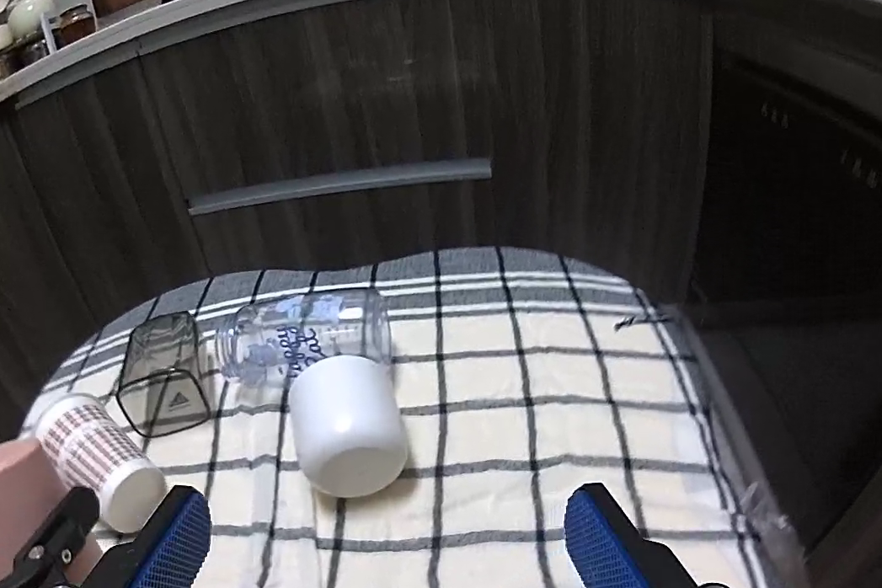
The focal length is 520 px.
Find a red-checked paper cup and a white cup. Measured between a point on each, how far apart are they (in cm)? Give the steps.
Red-checked paper cup: pixel (91, 451), depth ~ 29.3 cm
White cup: pixel (344, 405), depth ~ 29.2 cm
Gap across the image ~ 17.1 cm
Depth gap = 29.3 - 29.2 = 0.1 cm
Total distance = sqrt(gap across the image**2 + depth gap**2) = sqrt(17.1**2 + 0.1**2) = 17.1 cm
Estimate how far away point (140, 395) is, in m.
0.37
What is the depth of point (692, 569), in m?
0.23
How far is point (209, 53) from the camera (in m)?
0.76
